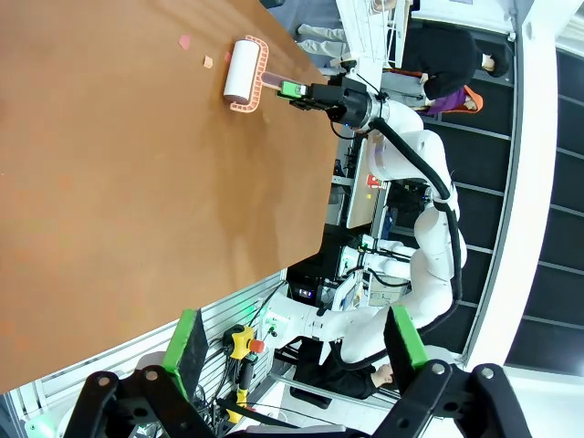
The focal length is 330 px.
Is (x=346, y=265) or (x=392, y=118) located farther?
(x=346, y=265)

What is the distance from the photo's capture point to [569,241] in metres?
2.937

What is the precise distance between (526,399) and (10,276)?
14.813ft

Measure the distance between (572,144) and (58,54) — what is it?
174.75 inches

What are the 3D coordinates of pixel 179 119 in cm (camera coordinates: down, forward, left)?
(-14.6, 43.2, 15.8)

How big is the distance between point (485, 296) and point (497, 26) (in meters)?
3.337

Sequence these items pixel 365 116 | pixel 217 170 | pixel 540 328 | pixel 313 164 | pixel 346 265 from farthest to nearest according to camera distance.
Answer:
pixel 540 328, pixel 346 265, pixel 313 164, pixel 365 116, pixel 217 170

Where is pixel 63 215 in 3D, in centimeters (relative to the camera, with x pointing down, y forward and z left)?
(-0.9, 29.0, 23.9)

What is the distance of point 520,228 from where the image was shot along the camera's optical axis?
311.9cm

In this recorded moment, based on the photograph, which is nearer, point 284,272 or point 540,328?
point 284,272

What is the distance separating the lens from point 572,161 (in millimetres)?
2829

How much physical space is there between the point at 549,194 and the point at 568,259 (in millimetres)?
851

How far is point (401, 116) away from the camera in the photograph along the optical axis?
0.649 metres

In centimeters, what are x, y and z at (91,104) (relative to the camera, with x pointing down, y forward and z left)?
(-12.7, 29.2, 21.3)

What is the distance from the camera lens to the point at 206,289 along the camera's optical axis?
0.587 metres

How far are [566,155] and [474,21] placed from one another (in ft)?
6.463

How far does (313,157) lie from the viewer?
99.4cm

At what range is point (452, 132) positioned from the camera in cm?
346.8

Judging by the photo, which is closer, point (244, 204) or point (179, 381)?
point (179, 381)

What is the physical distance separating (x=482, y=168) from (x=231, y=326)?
140.29 inches

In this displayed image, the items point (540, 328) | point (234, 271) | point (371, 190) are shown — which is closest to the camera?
point (234, 271)

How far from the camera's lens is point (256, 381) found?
1145 millimetres

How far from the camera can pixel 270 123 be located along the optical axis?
2.264 ft
